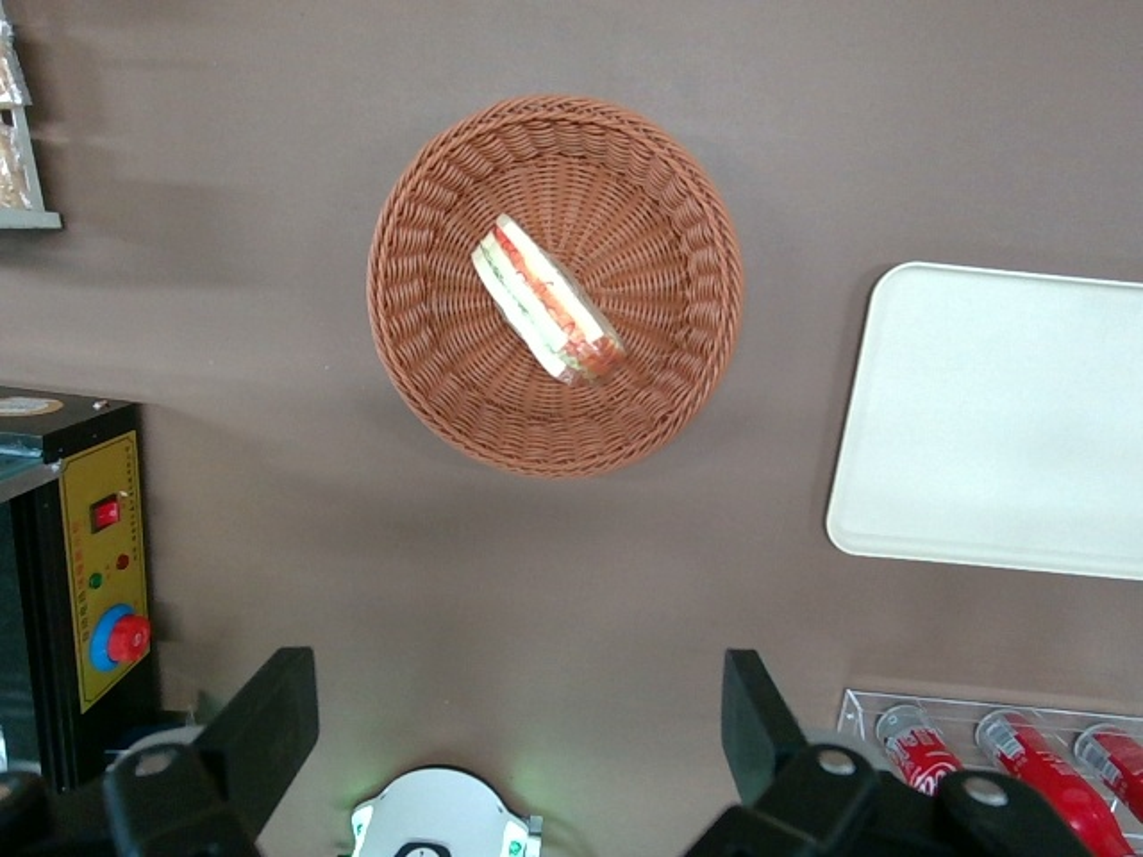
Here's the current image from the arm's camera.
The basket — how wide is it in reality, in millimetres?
291

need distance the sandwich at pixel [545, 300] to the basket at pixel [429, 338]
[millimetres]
138

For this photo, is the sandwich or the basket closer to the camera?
sandwich

